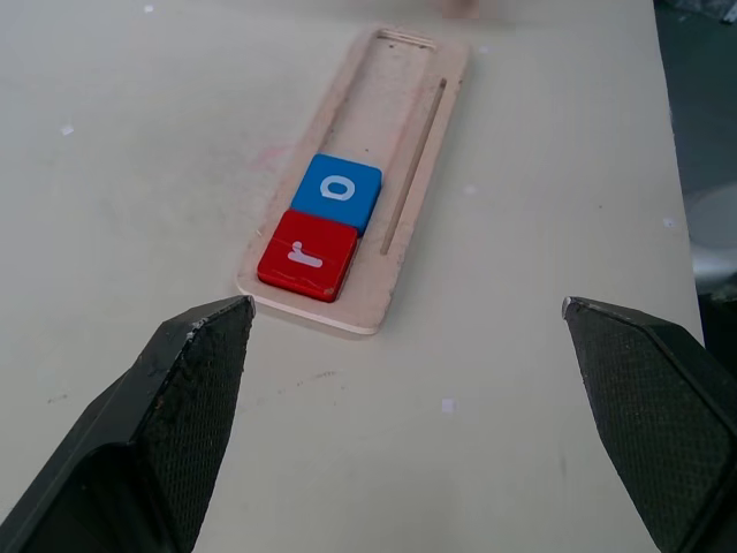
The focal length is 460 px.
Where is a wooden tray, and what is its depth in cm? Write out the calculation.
Position in the image: (382, 118)
Edge pixels: (295, 152), (424, 195)
Size in pixels = √((424 − 295)² + (195 − 152)²) = 136 px
Actual size ≈ 6.3 cm
Distance from the camera = focal length × actual size ÷ size in pixels = 460 × 6.3 ÷ 136 = 21.3 cm
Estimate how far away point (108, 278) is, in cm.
18.0
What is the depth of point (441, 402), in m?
0.163
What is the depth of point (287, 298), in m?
0.175
